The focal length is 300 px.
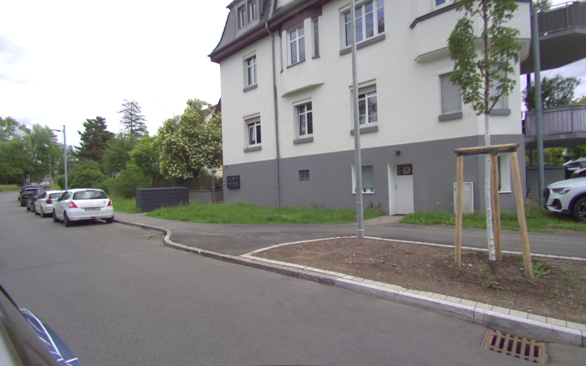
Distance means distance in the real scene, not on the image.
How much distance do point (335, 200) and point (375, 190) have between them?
1.89m

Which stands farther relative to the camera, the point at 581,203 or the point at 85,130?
the point at 85,130

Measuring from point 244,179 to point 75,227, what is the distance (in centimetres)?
826

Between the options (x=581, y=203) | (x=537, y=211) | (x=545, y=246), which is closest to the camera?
(x=545, y=246)

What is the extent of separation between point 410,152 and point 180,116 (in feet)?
51.9

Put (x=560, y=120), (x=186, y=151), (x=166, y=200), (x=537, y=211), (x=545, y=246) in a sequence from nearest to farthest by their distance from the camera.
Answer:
(x=545, y=246) → (x=537, y=211) → (x=560, y=120) → (x=166, y=200) → (x=186, y=151)

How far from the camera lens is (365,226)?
8.49 metres

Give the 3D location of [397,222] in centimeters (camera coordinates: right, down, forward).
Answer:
(317, 115, 887)

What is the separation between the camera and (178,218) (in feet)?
41.6

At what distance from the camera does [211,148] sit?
20662 mm

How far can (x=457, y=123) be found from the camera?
9.74m

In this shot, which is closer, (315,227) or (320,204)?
(315,227)

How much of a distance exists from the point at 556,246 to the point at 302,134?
1063 cm

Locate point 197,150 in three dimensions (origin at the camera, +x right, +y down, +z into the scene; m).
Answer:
(-6.31, -2.10, 20.99)

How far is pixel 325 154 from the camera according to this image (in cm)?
1332

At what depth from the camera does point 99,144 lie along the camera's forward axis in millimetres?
69652

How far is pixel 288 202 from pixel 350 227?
669cm

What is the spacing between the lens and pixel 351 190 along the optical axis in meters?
12.5

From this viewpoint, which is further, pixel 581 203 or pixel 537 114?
pixel 537 114

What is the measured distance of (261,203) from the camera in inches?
644

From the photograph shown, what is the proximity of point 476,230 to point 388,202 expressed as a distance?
4.13 meters

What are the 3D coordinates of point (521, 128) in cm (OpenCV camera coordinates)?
(727, -163, 951)

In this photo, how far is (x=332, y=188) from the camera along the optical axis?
13090 millimetres
